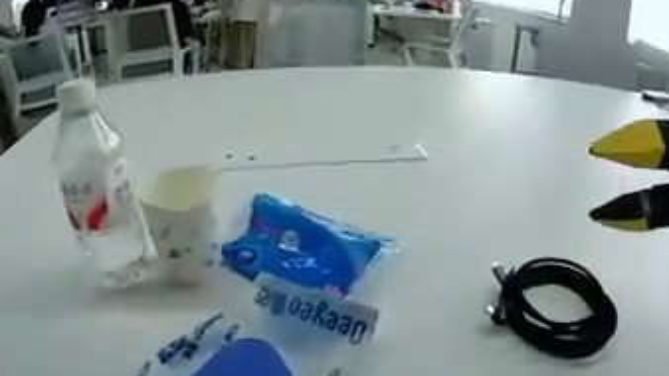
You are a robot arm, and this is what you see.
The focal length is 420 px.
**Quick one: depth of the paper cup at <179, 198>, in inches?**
That's 11.8 in.

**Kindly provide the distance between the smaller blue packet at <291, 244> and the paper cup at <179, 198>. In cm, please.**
I get 10.9 cm.

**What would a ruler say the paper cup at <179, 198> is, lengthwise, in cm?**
I'd say 9.5 cm.

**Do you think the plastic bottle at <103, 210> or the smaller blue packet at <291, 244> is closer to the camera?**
The plastic bottle.

